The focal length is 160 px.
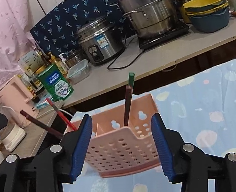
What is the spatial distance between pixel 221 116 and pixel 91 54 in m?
0.776

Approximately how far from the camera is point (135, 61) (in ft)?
2.454

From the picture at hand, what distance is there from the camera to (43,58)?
3.592ft

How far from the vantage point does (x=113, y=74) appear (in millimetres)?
750

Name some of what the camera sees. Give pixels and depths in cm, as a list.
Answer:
- basket [126,147]: 27.0 cm
- green-ended chopstick [131,79]: 19.6 cm

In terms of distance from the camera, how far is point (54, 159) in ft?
0.235

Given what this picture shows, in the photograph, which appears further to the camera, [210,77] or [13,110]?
[13,110]

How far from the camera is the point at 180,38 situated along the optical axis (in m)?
0.702

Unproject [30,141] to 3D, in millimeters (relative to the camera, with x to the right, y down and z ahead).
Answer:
(-375, 202, 577)

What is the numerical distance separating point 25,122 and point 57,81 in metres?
0.281

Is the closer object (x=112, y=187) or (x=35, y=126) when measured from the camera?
(x=112, y=187)

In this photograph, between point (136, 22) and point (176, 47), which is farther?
point (136, 22)

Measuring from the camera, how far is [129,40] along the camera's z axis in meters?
1.093

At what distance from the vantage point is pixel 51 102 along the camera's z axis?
312 millimetres

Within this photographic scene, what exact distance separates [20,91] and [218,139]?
83.7 cm

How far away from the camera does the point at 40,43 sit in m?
1.203

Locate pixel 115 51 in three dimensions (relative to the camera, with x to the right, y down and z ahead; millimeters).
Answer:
(-16, -266, 914)

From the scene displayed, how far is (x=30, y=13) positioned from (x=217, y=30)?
4.747ft
